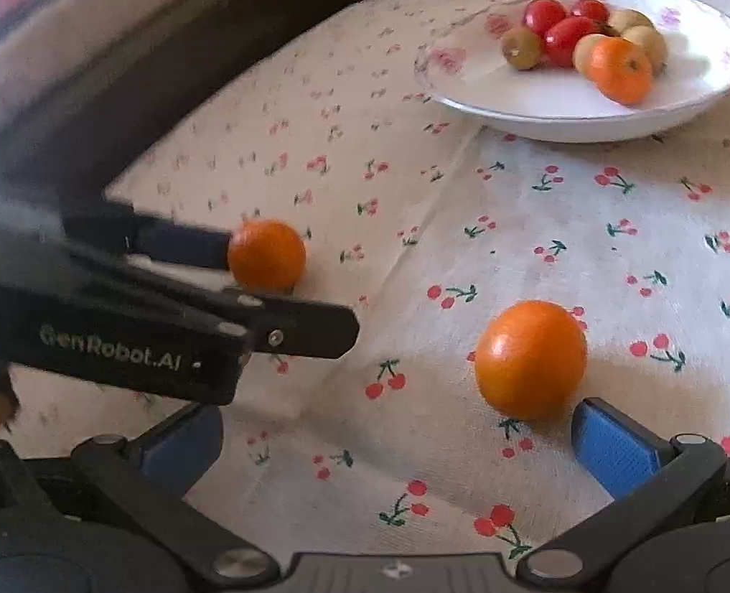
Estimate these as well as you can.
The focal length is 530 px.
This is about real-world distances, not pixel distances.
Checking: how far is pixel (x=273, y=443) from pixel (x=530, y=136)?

16 cm

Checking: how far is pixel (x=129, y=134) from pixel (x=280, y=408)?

31 cm

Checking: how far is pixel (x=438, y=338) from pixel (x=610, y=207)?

9 cm

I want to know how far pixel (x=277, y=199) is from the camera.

28 cm

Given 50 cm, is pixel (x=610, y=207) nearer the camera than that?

yes

